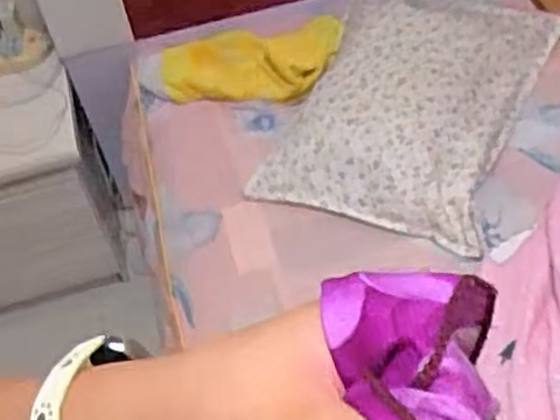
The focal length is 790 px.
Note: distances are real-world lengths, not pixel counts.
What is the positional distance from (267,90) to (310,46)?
10.9cm

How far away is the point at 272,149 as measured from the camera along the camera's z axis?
4.038 ft

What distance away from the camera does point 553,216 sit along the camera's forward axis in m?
1.06

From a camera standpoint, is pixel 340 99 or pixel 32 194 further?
pixel 32 194

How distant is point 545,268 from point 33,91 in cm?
91.5

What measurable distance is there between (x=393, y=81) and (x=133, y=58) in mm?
516

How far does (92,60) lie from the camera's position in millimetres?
1514

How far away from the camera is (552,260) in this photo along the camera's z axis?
3.309ft

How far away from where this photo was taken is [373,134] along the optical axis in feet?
3.70

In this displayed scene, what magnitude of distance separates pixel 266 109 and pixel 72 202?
380 mm

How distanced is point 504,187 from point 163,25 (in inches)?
33.68

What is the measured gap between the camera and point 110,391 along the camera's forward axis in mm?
276

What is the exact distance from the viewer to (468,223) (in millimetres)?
1113

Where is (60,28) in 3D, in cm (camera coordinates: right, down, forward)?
(-41.8, -34.5, 150.0)

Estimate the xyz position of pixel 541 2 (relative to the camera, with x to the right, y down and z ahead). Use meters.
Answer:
(0.457, -0.361, 1.363)

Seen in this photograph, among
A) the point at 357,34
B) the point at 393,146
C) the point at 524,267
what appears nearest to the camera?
the point at 524,267

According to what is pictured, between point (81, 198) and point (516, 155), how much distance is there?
2.383ft

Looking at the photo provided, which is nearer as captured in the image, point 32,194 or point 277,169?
point 277,169

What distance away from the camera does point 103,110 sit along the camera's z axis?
1589 millimetres

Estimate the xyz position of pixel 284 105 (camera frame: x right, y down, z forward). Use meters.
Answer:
(0.007, -0.169, 1.272)

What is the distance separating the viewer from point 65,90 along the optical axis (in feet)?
4.55

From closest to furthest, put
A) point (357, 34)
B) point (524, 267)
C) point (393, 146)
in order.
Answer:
point (524, 267) < point (393, 146) < point (357, 34)

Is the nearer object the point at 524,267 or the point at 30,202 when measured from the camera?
the point at 524,267
